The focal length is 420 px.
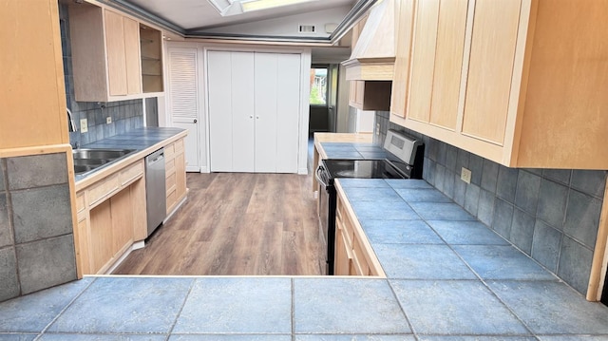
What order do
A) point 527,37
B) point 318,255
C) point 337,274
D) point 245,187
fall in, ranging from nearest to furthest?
1. point 527,37
2. point 337,274
3. point 318,255
4. point 245,187

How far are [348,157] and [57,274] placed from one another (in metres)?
2.64

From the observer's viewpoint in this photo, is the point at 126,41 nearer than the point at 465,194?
No

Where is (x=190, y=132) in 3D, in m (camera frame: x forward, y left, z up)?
(6.75, 1.84, 0.62)

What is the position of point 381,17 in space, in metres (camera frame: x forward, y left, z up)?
(2.73, -0.51, 1.00)

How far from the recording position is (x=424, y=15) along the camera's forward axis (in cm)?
192

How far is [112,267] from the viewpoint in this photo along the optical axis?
3281 mm

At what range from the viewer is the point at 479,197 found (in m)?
2.00

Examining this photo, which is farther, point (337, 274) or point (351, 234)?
point (337, 274)

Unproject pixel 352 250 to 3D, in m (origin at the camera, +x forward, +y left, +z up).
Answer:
(2.10, -0.25, -0.40)

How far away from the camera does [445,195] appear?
2.43 metres

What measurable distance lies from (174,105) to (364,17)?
3.94 meters

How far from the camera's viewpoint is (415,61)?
2045 millimetres

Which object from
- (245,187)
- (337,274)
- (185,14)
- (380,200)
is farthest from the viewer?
(245,187)

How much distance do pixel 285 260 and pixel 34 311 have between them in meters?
2.52

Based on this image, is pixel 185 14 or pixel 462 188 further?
pixel 185 14

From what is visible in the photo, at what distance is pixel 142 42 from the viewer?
4895 mm

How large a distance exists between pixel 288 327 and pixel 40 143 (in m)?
0.90

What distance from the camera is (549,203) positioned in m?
1.47

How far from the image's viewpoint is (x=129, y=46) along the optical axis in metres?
4.05

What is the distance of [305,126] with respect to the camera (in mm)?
6828

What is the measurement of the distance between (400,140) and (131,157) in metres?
2.15

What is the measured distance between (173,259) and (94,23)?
2.08 metres
